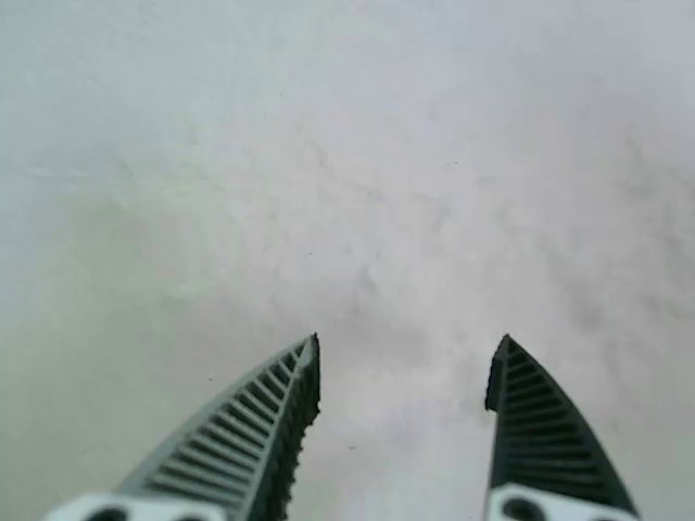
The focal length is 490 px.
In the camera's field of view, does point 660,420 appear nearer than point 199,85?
Yes

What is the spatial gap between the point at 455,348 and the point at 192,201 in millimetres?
124

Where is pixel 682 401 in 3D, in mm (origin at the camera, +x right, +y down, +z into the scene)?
(114, 48, 167)

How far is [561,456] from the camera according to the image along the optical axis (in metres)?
0.087

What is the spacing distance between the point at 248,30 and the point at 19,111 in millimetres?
116

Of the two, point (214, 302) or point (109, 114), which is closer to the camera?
point (214, 302)

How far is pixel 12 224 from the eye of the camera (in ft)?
0.707

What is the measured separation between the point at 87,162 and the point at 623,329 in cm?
23.1

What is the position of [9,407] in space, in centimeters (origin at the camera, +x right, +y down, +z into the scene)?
(-13.2, 5.7, 19.1)

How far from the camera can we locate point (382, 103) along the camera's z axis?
0.702 feet

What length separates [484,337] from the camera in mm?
180

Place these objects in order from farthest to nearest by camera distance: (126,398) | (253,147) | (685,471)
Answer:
1. (253,147)
2. (126,398)
3. (685,471)

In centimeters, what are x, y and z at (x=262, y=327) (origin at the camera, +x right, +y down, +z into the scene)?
(-3.3, 2.6, 19.0)

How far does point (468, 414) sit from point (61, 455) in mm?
151

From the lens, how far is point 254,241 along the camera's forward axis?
0.660ft

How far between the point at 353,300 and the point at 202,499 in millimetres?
117

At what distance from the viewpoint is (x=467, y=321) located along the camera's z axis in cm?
18.3

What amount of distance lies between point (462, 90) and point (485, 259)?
0.077m

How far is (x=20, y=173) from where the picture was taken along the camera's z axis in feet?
0.732

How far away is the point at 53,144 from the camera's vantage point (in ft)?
0.741

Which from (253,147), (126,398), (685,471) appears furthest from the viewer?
(253,147)

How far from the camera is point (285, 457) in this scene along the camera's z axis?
94mm

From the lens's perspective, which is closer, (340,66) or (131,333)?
(131,333)
